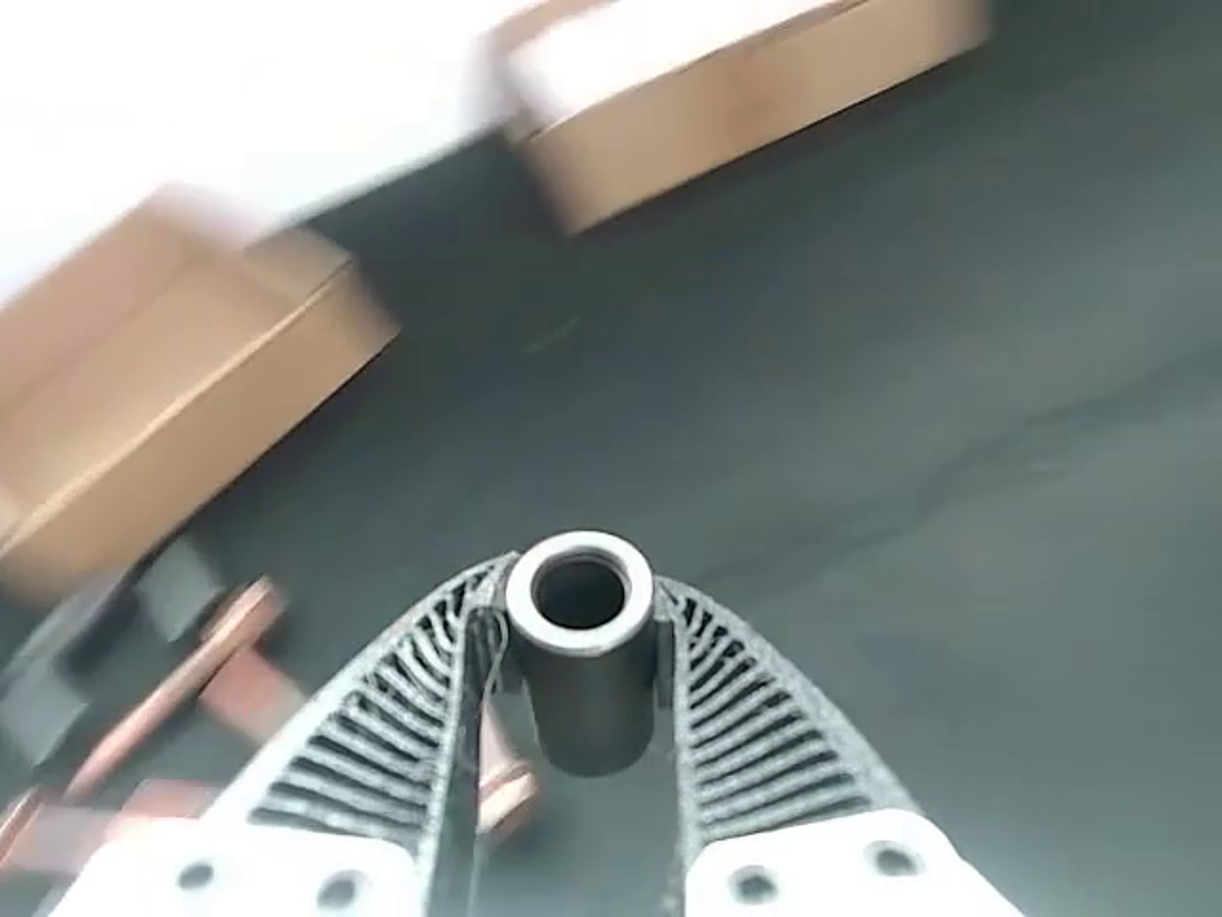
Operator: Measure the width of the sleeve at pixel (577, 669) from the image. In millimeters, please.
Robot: About 20 mm.
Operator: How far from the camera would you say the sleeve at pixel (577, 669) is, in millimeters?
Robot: Estimated at 114 mm.
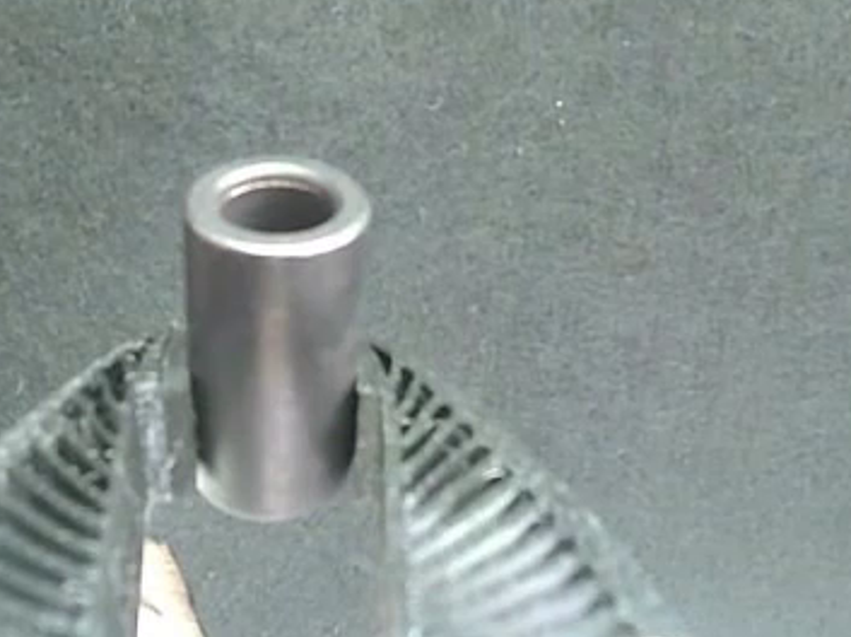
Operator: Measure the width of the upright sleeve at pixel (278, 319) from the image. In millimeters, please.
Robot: About 19 mm.
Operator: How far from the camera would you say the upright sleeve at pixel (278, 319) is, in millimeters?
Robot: Estimated at 113 mm.
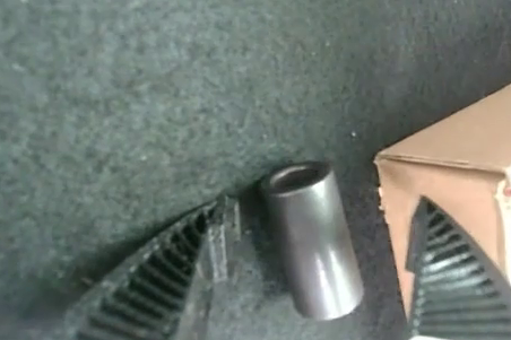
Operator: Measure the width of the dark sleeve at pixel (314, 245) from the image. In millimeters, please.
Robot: About 19 mm.
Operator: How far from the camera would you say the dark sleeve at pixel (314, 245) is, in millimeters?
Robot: Estimated at 129 mm.
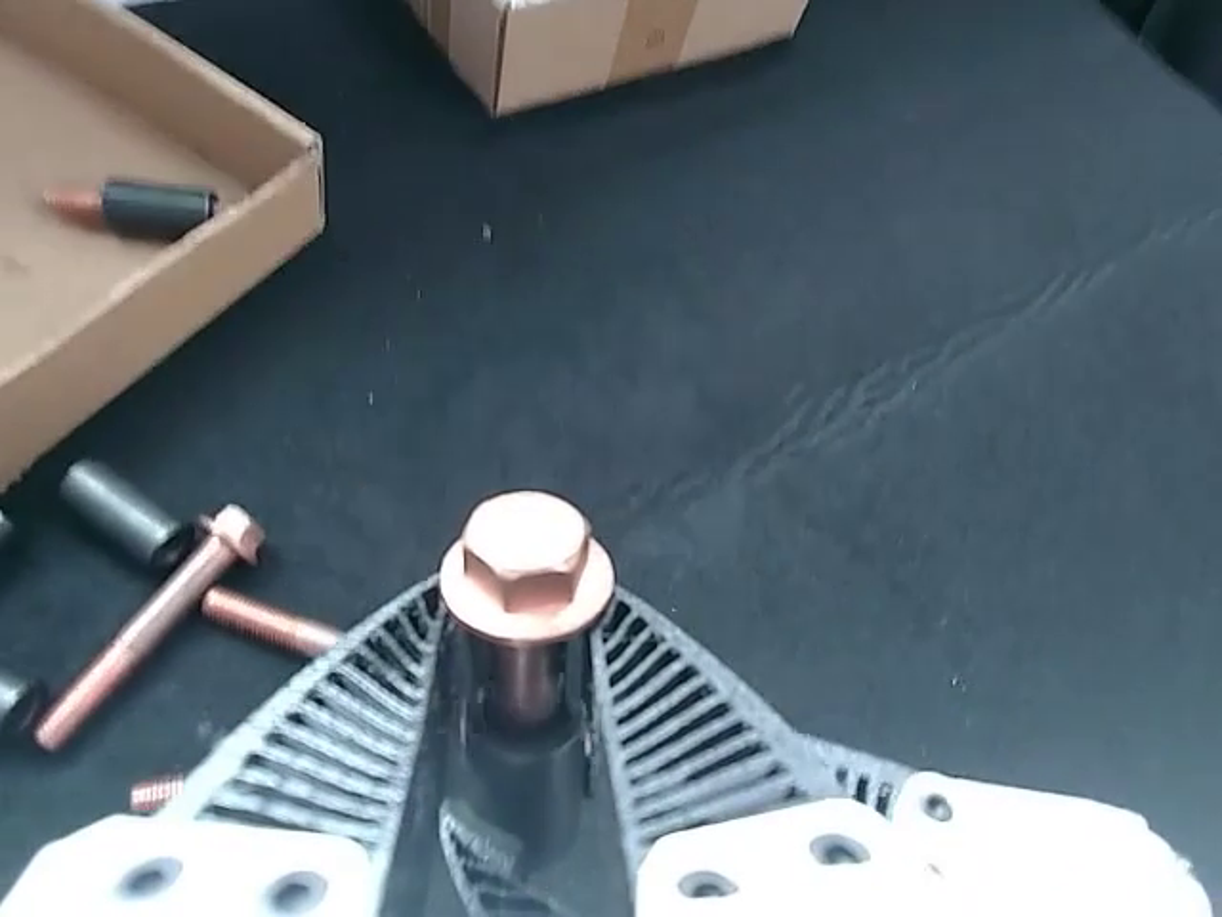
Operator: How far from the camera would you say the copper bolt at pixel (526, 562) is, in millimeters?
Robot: Estimated at 109 mm.
